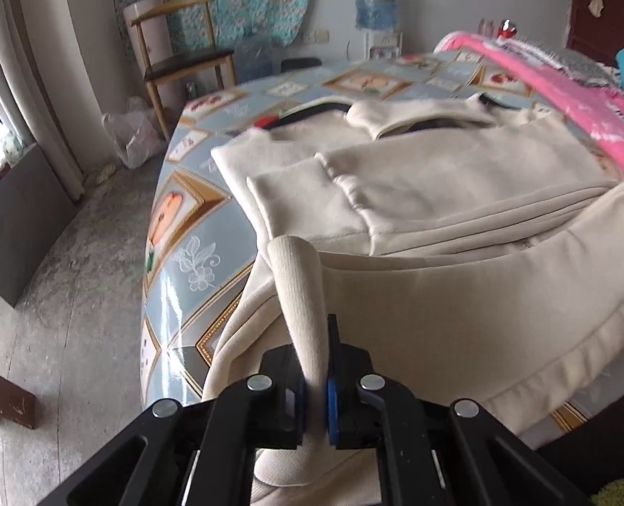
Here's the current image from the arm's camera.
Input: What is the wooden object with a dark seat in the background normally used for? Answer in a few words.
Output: Sitting on
Input: Is the spot at pixel (77, 329) more distant from the camera than 200 cm? Return a boolean.
Output: false
Input: What's the straight distance from the spot at pixel (88, 424) over to the spot at pixel (77, 329)? Reply in plain English.
Output: Around 31.1 cm, point to point.
Input: Which one is less deep in the scene, the spot at pixel (110, 100) or the point located at (185, 243)? Reply in plain English.
Output: It looks like the point located at (185, 243) is nearer.
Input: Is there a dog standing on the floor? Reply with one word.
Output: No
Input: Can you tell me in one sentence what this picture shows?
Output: A black two-fingered gripper holds part of a cream-colored garment spread over a table with a patterned blue-grey cover, in a room with a concrete floor.
